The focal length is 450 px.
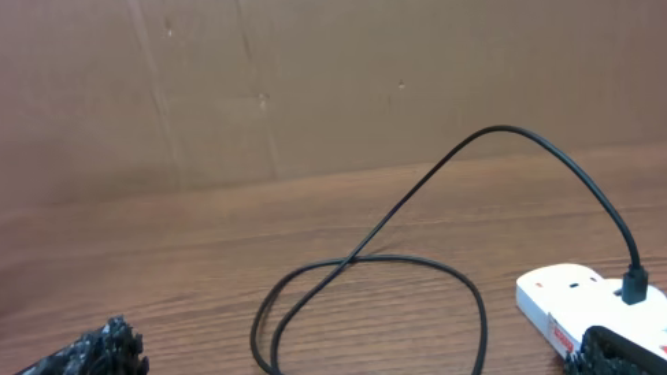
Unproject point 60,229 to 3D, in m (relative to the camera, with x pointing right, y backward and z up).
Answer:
(-0.368, -0.626, -0.057)

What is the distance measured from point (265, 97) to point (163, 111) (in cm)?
14.7

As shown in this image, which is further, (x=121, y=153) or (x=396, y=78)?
(x=121, y=153)

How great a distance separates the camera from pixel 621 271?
35.7 cm

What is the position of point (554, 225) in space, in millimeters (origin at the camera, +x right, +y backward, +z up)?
(224, -435, -38)

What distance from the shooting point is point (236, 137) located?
0.642 m

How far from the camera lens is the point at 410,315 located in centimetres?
35.8

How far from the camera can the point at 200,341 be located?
0.376 metres

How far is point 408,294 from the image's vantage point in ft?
1.251

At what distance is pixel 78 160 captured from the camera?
688 mm

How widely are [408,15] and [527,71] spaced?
170 mm

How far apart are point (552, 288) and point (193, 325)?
29.8 cm

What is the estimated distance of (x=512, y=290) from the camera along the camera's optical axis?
1.185 feet

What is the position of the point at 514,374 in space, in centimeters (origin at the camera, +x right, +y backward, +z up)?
(12.1, -28.9, -12.5)

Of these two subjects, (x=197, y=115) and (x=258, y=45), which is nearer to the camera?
(x=258, y=45)

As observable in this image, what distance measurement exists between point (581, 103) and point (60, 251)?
27.09 inches

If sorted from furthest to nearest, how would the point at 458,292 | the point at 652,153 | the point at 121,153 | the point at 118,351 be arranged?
the point at 121,153 > the point at 652,153 > the point at 458,292 > the point at 118,351

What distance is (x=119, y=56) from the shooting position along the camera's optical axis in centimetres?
61.3

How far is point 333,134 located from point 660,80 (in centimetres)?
43.4

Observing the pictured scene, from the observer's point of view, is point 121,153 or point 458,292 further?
point 121,153

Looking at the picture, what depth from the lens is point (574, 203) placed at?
0.466m

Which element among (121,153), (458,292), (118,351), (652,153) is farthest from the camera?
(121,153)

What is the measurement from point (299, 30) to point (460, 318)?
405 mm
